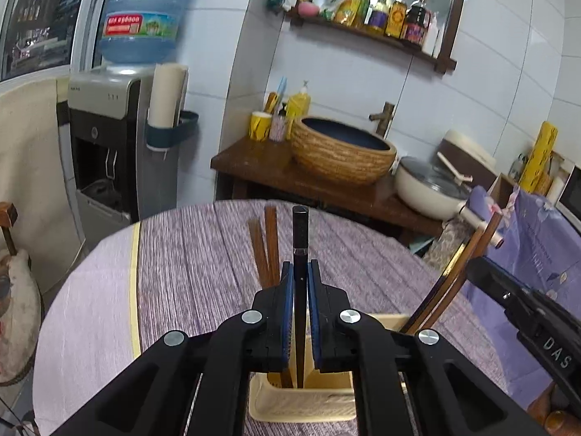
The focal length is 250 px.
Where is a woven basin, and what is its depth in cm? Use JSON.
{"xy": [341, 152], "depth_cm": 71.5}
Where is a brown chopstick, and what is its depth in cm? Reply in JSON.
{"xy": [270, 211], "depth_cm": 15.7}
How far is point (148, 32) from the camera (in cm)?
47.0
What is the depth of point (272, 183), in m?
0.76
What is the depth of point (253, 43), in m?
0.73
